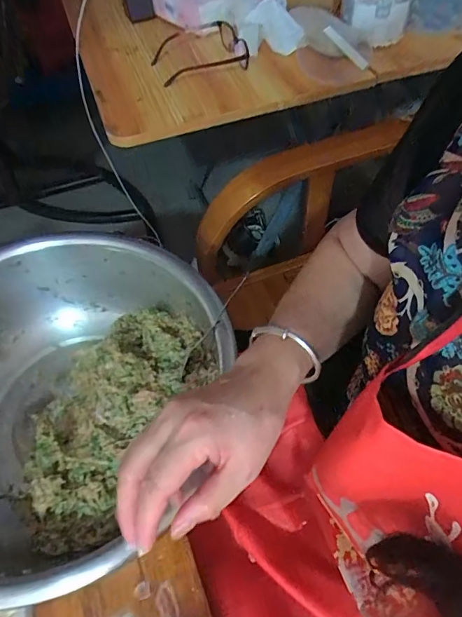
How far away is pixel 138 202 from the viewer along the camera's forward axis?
1.52 m

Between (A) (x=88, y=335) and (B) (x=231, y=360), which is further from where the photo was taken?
(A) (x=88, y=335)

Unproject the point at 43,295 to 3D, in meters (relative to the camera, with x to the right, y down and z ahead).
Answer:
(-0.259, -0.018, 0.575)

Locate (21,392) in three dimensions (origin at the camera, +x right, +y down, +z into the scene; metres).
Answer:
(-0.280, 0.112, 0.558)

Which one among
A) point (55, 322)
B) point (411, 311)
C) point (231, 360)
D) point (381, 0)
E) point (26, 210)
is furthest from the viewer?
point (26, 210)

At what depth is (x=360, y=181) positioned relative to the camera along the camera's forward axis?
0.81m

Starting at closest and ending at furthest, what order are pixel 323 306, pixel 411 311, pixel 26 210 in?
pixel 411 311
pixel 323 306
pixel 26 210

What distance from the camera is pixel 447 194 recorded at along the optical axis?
0.25m

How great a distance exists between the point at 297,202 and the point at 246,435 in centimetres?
90.7

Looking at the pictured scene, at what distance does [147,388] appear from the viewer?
18.59 inches

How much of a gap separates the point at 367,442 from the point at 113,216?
1.49m

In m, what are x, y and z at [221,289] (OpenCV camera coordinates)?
(-0.018, -0.036, 0.804)

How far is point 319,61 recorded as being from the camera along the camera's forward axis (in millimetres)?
668

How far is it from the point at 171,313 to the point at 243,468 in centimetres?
31.6

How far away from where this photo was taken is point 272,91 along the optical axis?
638 millimetres

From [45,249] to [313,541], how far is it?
0.49 metres

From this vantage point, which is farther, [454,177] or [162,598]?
[162,598]

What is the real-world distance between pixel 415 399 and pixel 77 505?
319 millimetres

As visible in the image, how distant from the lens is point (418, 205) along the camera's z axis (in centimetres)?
26.2

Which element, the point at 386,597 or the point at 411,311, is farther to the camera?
the point at 386,597

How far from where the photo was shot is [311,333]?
0.35 meters

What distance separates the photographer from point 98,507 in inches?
15.52

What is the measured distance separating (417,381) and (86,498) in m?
0.32
